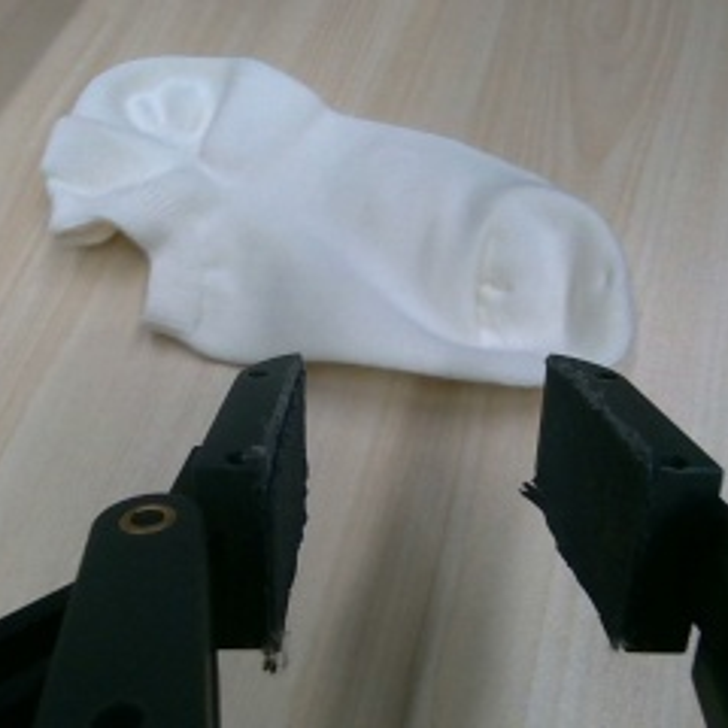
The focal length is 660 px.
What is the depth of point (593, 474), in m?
0.09
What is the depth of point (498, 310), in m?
0.17
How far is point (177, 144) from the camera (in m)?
0.18
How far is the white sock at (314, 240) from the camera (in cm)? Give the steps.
True size ≈ 15.6 cm
Edges: (52, 135), (612, 361)
Size in pixels = √((612 − 52)² + (361 − 135)²) = 604 px
Distance from the camera = focal length × true size ÷ size in pixels = 660 × 15.6 ÷ 604 = 17.0 cm
